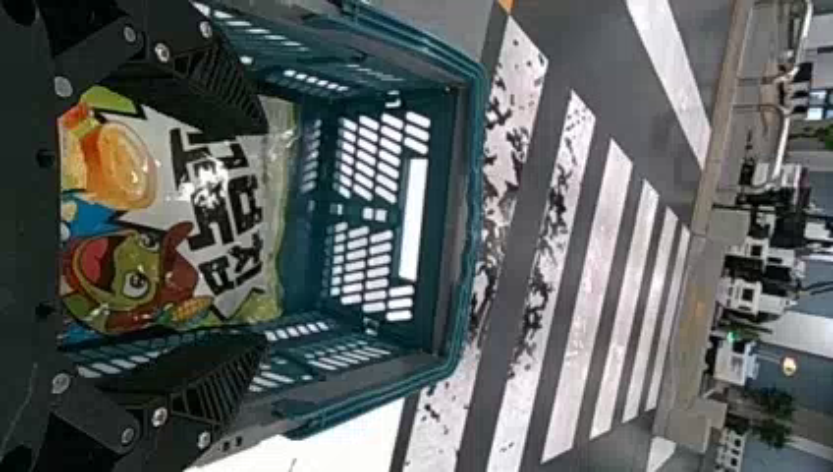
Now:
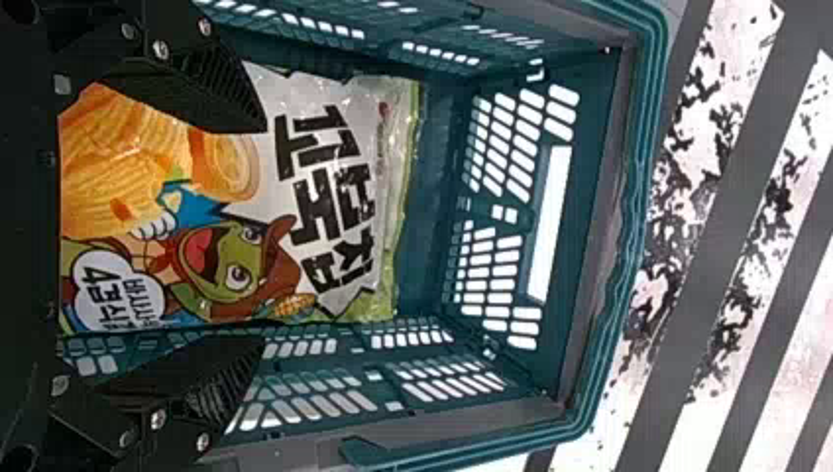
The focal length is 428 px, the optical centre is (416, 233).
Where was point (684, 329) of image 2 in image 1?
[502, 316]
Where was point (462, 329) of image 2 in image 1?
[343, 317]
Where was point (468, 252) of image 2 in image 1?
[343, 250]
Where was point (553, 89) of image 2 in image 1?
[409, 114]
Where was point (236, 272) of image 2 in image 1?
[134, 279]
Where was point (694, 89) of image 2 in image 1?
[494, 115]
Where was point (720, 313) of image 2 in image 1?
[526, 300]
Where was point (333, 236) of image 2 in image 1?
[227, 241]
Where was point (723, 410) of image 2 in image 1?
[534, 381]
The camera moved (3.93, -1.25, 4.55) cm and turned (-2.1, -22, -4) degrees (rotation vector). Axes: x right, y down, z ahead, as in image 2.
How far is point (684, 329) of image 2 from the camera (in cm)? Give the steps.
Same point in image 1: (502, 316)
Lens distortion: small
With the camera's turn undone = (502, 316) rotated by (2.1, 22, 4) degrees = (689, 325)
Shift in x = 689 - 684 = 5 px, too small to triangulate
Depth: about 180.6 cm
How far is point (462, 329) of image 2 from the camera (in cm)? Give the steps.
Same point in image 1: (343, 317)
Lens distortion: small
With the camera's turn undone = (343, 317) rotated by (2.1, 22, 4) degrees = (504, 302)
Shift in x = 504 - 462 = 42 px
Pixels from centre = 504 - 416 = 88 px
Depth = (focal length * move right - pixels from centre * move ahead) / shift = (428 * 3.93 - 88 * 4.55) / 42 = (1682.04 - 400.4) / 42 = 1281.64 / 42 = 30.5 cm
